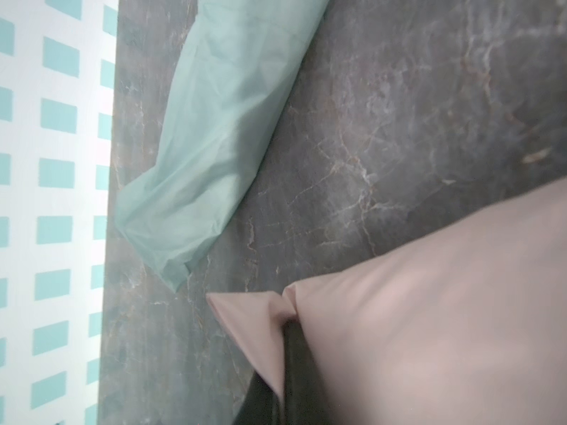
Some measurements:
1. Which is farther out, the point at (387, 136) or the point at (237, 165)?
the point at (237, 165)
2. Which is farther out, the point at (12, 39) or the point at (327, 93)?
the point at (12, 39)
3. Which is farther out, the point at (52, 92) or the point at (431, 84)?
the point at (52, 92)
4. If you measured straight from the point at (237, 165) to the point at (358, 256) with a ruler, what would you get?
7.0 cm
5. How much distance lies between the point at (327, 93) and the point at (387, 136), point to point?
3.4 cm
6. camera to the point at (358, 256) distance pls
9.9 cm
